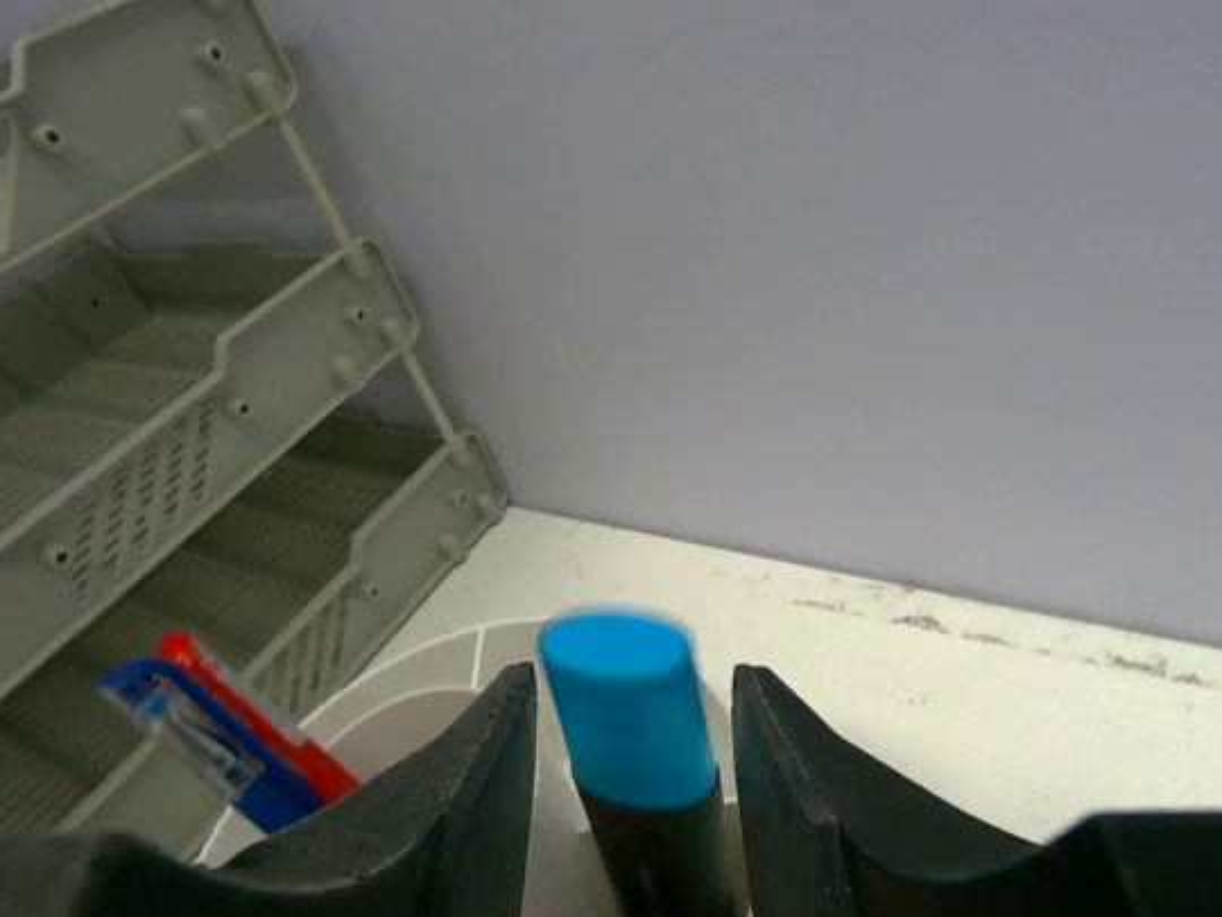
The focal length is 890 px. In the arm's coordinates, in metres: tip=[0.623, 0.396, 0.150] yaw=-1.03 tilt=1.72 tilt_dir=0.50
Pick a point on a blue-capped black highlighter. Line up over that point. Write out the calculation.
Blue-capped black highlighter: at (621, 666)
Spot straight below the gripper: (633, 689)
Gap right in the picture: about 0.001 m
Gap up in the picture: about -0.006 m, ignoring height (the point only appears above the landing spot because of the viewpoint)
Picture right, in the arm's axes = (cos(yaw), sin(yaw)) = (cos(-1.03), sin(-1.03)) = (0.515, -0.857)
Picture up, in the arm's axes = (-sin(yaw), cos(yaw)) = (0.857, 0.515)
Move = gap right * picture right + gap up * picture up = 0.001 * (0.515, -0.857) + (-0.006) * (0.857, 0.515) = (-0.005, -0.004) m
Goal = tip + move = (0.623, 0.396) + (-0.005, -0.004) = (0.618, 0.392) m
Length of the move = sqrt((-0.005)^2 + (-0.004)^2) = 0.006 m
Lined up to begin with (within 0.02 m)? 0.006 < 0.02, so yes
